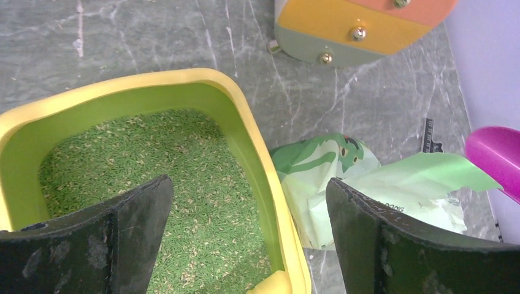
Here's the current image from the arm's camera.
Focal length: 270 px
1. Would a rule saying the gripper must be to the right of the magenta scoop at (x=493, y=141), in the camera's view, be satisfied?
no
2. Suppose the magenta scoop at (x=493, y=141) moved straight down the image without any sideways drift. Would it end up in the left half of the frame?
no
